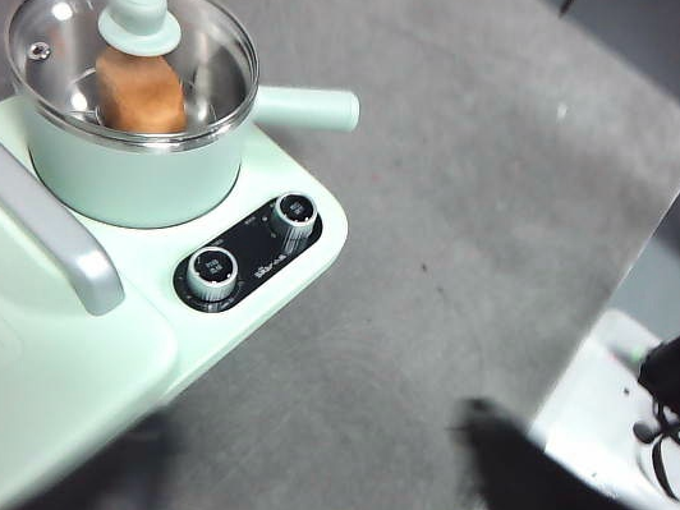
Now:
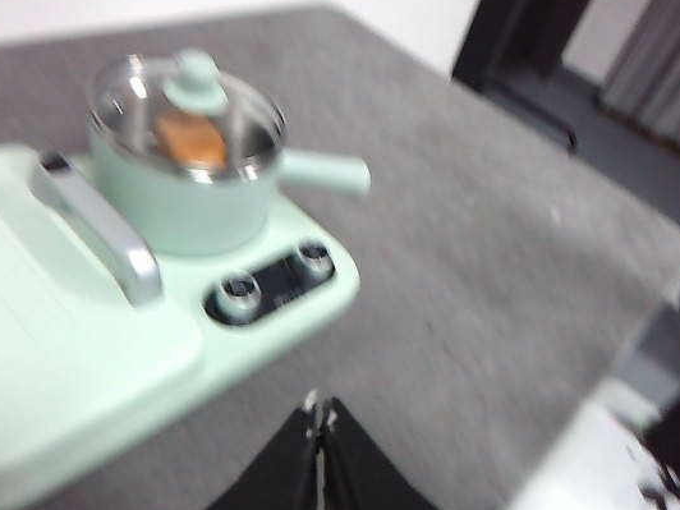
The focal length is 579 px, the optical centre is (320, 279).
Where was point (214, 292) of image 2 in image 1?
[185, 274]
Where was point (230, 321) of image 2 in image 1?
[206, 303]
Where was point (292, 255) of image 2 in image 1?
[272, 214]
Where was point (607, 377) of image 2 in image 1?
[608, 308]
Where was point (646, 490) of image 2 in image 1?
[639, 432]
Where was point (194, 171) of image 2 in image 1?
[146, 142]
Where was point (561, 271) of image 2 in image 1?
[565, 182]
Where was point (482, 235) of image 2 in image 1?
[481, 145]
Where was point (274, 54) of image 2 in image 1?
out of view
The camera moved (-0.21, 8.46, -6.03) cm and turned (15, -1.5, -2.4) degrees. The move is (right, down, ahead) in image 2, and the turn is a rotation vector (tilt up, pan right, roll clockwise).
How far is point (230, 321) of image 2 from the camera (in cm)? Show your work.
Same point in image 1: (206, 303)
Lens distortion: small
Corrected for the turn = (206, 303) rotated by (-15, 1.5, 2.4) degrees = (213, 455)
Shift in y = 455 - 321 = 134 px
Pixels from centre = 455 - 279 = 176 px
Depth = (focal length * move down - pixels from centre * move ahead) / shift = (579 * 8.46 - 176 * (-6.03)) / 134 = (4898.34 - (-1061.28)) / 134 = 5959.62 / 134 = 44.5 cm
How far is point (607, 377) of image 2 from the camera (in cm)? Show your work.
Same point in image 1: (608, 308)
Lens distortion: small
Corrected for the turn = (608, 308) rotated by (-15, 1.5, 2.4) degrees = (638, 481)
Shift in y = 481 - 377 = 104 px
Pixels from centre = 481 - 279 = 202 px
Depth = (focal length * move down - pixels from centre * move ahead) / shift = (579 * 8.46 - 202 * (-6.03)) / 104 = (4898.34 - (-1218.06)) / 104 = 6116.4 / 104 = 58.8 cm
